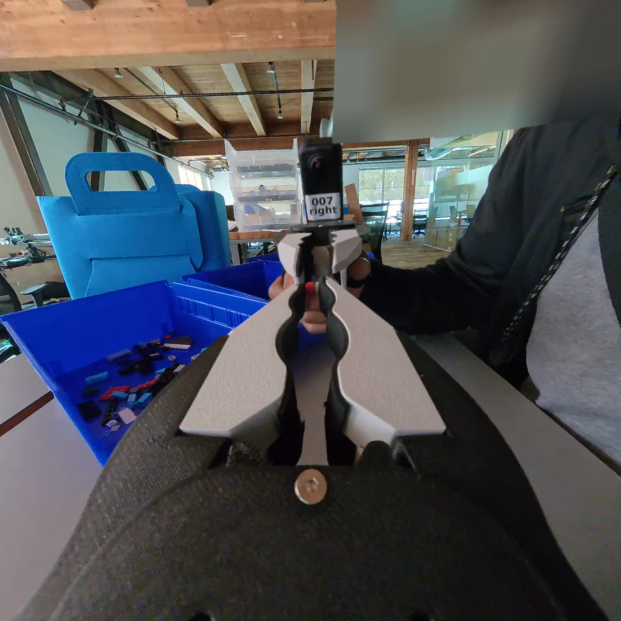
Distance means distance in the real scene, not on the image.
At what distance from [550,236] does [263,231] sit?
1512 millimetres

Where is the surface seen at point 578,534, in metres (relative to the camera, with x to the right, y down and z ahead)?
(0.179, 0.149, 0.174)

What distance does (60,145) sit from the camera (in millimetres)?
4230

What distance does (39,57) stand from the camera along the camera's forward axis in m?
2.89

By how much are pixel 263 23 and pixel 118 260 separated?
383.9 centimetres

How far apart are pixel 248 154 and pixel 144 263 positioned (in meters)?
1.33

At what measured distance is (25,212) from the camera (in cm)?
369.6

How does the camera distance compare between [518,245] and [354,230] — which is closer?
[354,230]

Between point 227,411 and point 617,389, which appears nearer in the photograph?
point 227,411

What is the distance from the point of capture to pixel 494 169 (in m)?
0.35

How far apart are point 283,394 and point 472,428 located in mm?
49

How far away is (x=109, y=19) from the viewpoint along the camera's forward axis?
9.187 ft

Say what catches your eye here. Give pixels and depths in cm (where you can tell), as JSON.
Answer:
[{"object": "blue bin", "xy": [84, 322], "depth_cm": 39.6}, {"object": "small red lego plate", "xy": [308, 287]}]

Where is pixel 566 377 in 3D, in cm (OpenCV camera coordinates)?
(25.5, 6.7, 26.0)

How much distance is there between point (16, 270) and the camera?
10.951 ft

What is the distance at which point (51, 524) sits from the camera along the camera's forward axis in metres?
0.19

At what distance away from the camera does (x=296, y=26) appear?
9.429 feet

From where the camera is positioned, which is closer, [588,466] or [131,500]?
[131,500]
